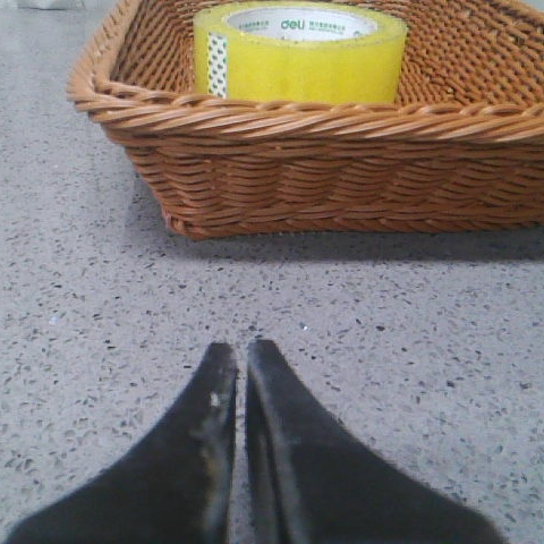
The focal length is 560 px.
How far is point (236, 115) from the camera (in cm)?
17.7
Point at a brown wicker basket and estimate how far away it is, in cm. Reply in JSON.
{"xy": [486, 142], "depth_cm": 18.4}
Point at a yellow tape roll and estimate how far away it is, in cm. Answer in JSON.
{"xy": [300, 51], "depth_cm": 24.9}
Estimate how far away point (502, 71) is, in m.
0.321
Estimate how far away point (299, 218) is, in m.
0.230
